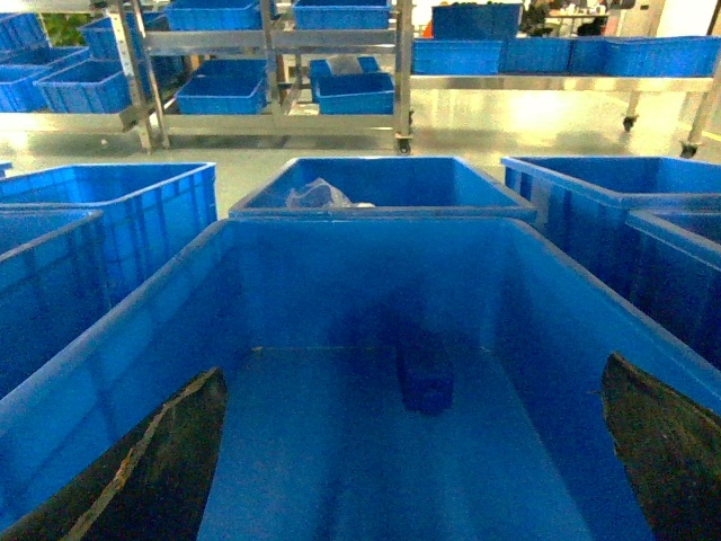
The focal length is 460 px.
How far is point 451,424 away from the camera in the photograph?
415 millimetres

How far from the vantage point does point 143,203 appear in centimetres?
64.9

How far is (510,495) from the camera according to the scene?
0.343 meters

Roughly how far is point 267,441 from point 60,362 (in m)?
0.217

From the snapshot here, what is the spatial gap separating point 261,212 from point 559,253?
30.7 cm

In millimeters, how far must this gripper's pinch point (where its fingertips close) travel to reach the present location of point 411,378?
330

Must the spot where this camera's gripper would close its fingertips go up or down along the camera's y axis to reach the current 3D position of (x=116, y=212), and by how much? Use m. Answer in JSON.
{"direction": "up", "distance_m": 0.112}

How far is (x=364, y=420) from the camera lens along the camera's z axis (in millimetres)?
425

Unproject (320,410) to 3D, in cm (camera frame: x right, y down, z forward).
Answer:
(-4.8, 12.4, 43.7)

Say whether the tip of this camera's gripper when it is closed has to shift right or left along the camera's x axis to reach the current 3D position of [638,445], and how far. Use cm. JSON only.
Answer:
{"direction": "right", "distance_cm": 4.4}

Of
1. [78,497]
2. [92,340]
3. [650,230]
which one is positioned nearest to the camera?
[78,497]

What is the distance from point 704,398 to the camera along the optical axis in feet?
0.686

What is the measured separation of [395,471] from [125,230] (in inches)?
18.57

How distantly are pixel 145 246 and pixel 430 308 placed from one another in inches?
16.80

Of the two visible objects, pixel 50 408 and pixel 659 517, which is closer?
pixel 659 517

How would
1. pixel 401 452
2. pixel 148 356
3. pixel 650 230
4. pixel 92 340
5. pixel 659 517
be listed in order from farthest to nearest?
1. pixel 650 230
2. pixel 401 452
3. pixel 148 356
4. pixel 92 340
5. pixel 659 517

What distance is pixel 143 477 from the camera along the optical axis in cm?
6.8

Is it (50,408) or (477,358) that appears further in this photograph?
(477,358)

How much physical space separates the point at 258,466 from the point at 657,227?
0.430m

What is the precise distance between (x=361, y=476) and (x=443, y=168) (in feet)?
2.284

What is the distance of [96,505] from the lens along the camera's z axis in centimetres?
6.3

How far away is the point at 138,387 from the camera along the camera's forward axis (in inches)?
11.11

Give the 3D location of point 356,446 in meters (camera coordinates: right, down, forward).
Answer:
(-0.013, 0.144, 0.396)

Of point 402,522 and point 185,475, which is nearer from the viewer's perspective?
point 185,475

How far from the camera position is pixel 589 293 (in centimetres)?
31.1

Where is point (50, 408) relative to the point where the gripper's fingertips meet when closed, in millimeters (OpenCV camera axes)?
(-153, 34, 104)

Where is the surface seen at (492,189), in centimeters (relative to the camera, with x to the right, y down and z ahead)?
(17.1, -13.0, 64.0)
